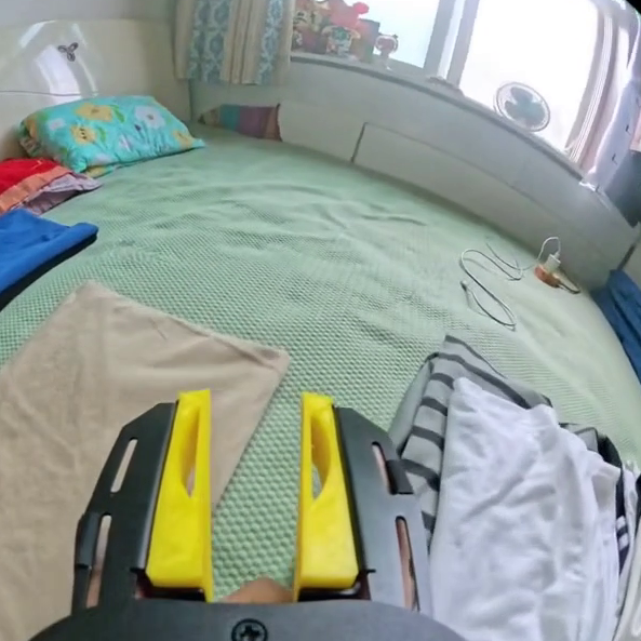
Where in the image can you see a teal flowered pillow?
(107, 129)

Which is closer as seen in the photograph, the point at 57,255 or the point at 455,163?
the point at 57,255

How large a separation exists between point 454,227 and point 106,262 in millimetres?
881

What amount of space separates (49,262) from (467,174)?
1.312 meters

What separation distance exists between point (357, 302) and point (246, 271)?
0.139 meters

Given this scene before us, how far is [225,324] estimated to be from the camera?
0.292m

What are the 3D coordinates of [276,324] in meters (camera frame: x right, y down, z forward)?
(-0.045, 0.004, 0.310)

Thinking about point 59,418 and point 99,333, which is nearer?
point 59,418

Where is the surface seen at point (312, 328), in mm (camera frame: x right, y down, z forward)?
(-8, 7, 320)

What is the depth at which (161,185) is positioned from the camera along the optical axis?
1.973 ft

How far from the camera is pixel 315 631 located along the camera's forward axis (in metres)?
0.033

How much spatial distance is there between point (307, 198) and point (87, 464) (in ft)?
2.116

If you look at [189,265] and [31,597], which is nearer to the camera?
[31,597]

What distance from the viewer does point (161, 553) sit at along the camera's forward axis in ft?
0.149

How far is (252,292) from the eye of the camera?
1.124 feet

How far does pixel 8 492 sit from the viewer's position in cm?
10.5

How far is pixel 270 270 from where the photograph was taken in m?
0.384

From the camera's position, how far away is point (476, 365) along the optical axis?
0.280 meters
